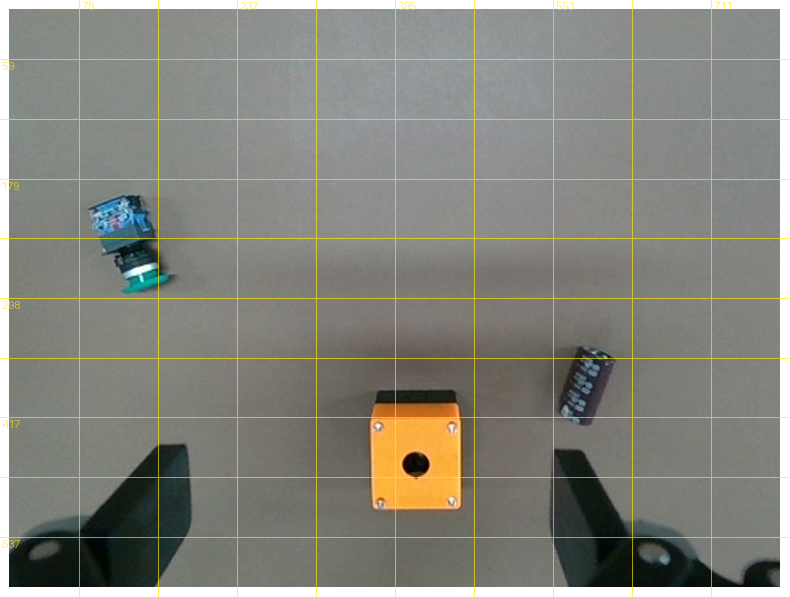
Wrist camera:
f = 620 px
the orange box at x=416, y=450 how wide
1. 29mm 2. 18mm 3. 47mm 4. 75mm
4
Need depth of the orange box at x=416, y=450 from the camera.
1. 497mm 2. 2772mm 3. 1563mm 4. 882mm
1
